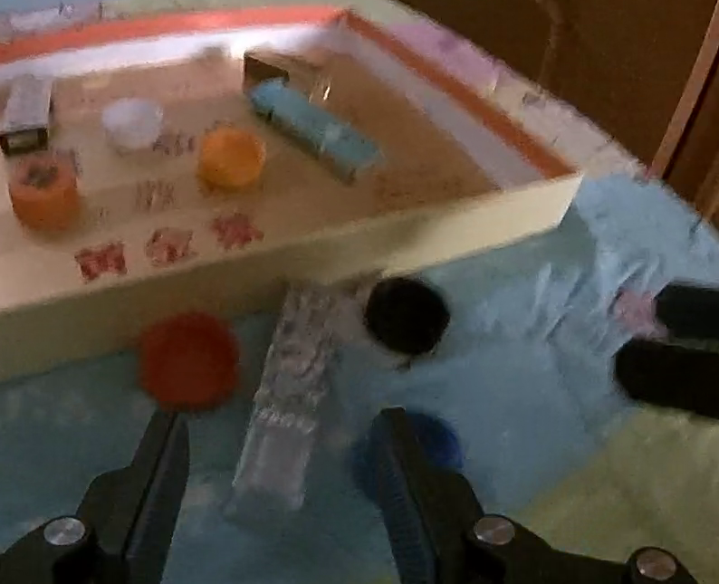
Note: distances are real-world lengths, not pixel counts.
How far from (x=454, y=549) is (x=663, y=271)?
25.2 centimetres

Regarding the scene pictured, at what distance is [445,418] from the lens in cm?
17.9

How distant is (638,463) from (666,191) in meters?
0.24

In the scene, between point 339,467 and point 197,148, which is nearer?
point 339,467

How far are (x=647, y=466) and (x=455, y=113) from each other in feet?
0.73

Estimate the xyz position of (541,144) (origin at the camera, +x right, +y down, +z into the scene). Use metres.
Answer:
(0.096, -0.075, 0.270)

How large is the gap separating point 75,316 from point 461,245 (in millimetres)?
155

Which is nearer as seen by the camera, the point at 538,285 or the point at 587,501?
the point at 587,501

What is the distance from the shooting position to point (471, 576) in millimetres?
76

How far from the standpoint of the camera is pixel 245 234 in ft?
0.73

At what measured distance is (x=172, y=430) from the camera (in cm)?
10.5

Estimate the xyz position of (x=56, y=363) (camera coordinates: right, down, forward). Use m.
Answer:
(-0.096, 0.024, 0.157)

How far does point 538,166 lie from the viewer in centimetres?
27.5

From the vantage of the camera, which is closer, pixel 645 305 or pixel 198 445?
pixel 198 445

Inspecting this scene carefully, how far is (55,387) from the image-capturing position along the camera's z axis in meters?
0.15

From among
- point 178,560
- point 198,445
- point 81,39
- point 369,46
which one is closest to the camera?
point 178,560

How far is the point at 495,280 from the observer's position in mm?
234

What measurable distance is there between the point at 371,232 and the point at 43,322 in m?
0.11

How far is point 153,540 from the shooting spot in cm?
8.0

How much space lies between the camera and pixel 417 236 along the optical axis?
0.21 metres

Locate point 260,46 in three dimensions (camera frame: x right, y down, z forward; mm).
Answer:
(-65, -171, 355)

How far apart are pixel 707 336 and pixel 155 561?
0.17 meters

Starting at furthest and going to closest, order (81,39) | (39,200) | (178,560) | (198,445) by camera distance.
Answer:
(81,39) > (39,200) > (198,445) > (178,560)
